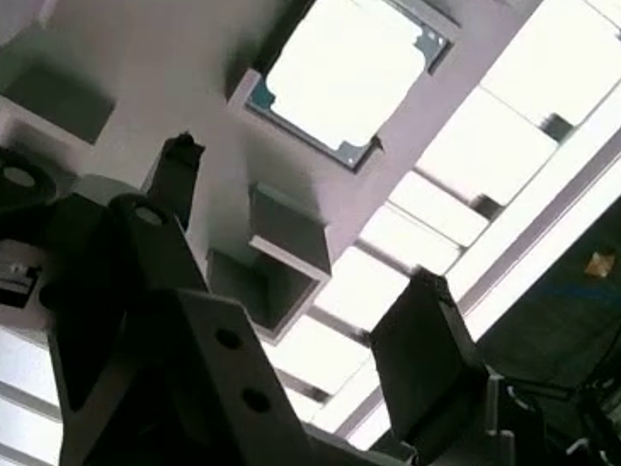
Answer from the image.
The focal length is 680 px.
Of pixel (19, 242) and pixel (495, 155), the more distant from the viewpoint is pixel (495, 155).
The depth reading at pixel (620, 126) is 10.7 inches.
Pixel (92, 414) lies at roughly 3.9 inches from the camera.
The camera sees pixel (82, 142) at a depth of 8.3 inches.
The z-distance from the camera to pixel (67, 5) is 8.9 inches.
